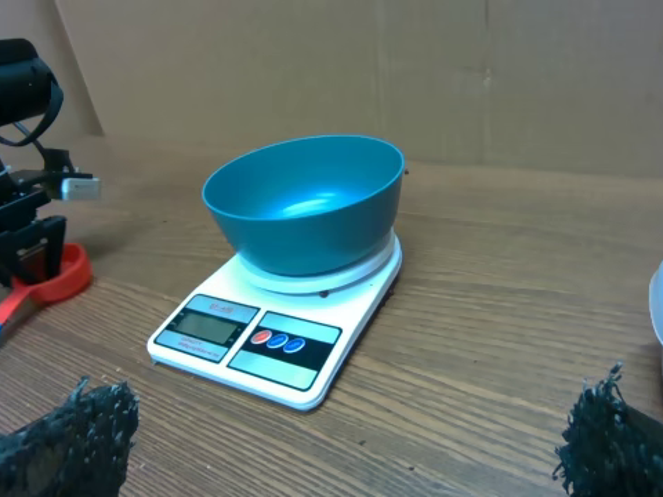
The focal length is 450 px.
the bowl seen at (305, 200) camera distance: 0.456 meters
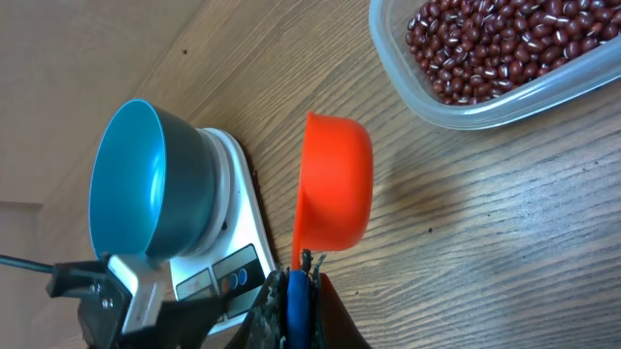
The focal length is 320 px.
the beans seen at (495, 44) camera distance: 0.165 meters
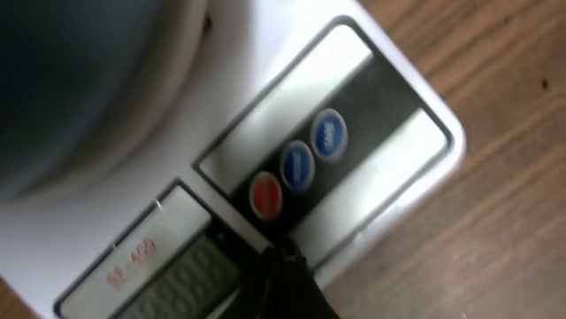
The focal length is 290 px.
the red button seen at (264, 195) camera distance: 0.096 meters
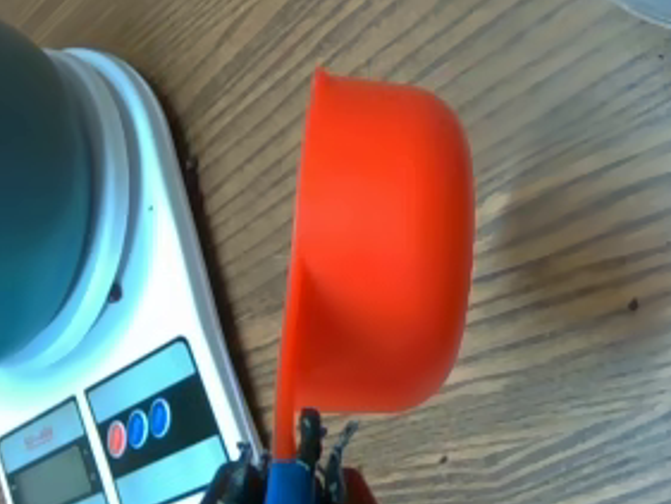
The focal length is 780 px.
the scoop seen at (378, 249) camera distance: 0.126 meters
